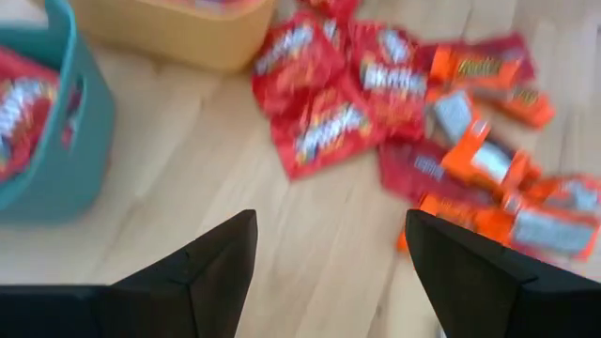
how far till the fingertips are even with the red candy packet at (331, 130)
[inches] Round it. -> 6 inches
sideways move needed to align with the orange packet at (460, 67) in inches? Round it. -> 5 inches to the right
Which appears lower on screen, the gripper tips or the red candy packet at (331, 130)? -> the gripper tips
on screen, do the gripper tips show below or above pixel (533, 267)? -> above
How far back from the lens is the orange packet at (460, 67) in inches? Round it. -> 11 inches
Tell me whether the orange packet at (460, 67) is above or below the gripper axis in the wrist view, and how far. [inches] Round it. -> 2 inches up
